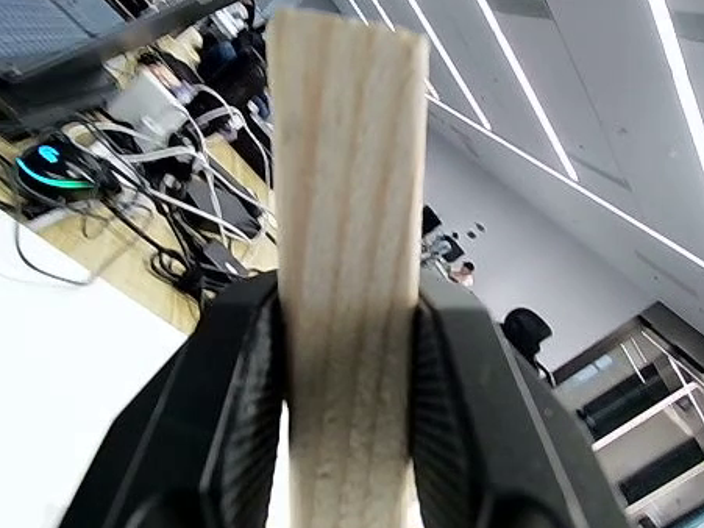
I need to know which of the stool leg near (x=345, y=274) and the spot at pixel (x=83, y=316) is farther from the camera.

the spot at pixel (x=83, y=316)

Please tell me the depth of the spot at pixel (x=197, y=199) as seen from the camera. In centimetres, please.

64.5 centimetres

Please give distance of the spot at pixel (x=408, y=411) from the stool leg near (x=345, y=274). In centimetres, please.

2.7 centimetres

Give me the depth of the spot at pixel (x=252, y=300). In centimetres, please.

7.9 centimetres

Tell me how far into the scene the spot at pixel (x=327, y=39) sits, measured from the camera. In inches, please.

2.8 inches

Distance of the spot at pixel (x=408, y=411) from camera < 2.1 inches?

no

